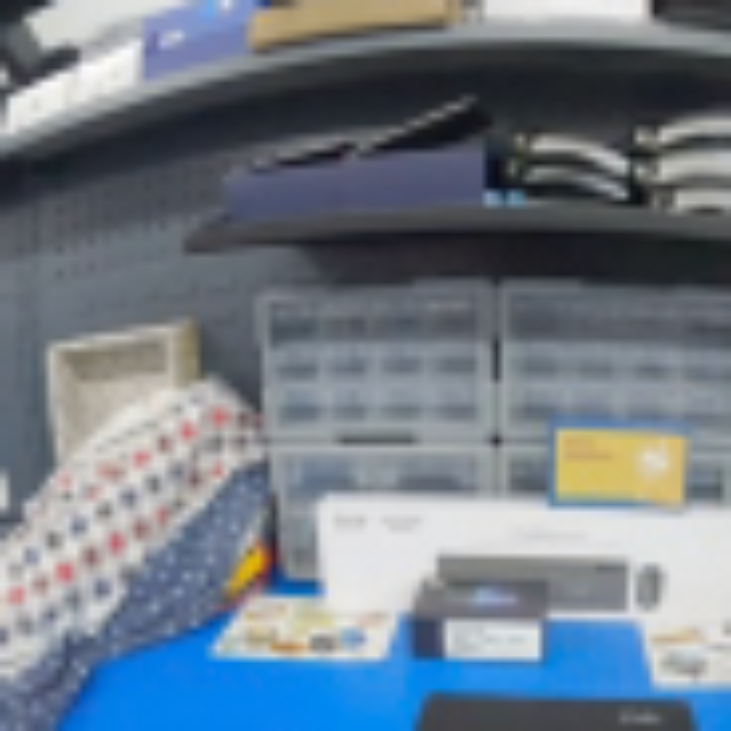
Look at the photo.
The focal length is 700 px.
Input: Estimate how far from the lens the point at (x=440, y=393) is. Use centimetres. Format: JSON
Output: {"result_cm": 82.3}
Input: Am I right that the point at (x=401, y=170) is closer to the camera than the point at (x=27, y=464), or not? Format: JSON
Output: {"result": true}
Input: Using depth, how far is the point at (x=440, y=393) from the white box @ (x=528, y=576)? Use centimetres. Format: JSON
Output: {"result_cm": 23.8}
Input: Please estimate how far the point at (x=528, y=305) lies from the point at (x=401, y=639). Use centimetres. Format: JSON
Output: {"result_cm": 40.6}
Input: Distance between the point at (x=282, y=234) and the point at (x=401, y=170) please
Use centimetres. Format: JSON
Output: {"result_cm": 13.7}
